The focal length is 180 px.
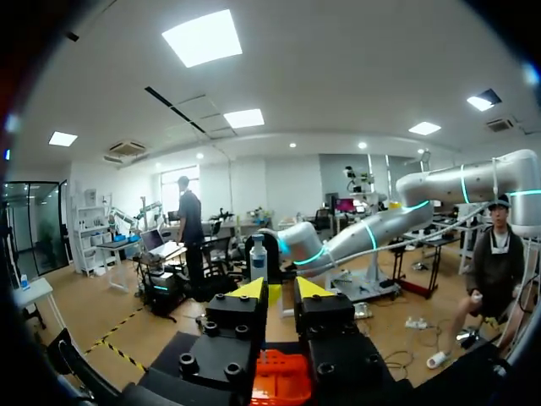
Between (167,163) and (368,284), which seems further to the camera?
(167,163)

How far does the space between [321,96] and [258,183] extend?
128.13 inches

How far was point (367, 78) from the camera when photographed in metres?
1.552

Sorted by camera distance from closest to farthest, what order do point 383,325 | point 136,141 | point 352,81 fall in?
point 383,325
point 352,81
point 136,141

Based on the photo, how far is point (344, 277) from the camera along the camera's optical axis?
7.135 feet

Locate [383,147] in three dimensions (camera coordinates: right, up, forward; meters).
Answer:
(2.944, 1.814, 4.228)

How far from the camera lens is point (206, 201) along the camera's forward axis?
5.051m

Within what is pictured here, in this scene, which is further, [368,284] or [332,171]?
[332,171]

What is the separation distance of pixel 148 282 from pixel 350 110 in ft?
12.945

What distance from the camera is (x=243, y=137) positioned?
3.405 m

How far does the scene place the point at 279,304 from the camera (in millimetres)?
1688

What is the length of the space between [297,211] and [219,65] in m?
4.227

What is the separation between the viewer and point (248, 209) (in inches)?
198.37

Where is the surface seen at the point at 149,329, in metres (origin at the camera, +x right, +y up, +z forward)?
(-1.367, -1.239, 1.201)

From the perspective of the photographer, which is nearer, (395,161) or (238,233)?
(238,233)

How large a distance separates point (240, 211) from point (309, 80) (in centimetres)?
393.7

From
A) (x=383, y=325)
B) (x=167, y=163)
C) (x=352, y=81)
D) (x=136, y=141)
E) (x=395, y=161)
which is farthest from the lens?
(x=395, y=161)

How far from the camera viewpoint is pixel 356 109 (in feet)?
8.050

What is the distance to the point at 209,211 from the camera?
198.54 inches

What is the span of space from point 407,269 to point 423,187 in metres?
2.807

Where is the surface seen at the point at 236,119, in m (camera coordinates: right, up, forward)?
(-0.708, 1.523, 2.634)

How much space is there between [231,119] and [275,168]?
8.409 ft

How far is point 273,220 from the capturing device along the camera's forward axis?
506.8cm
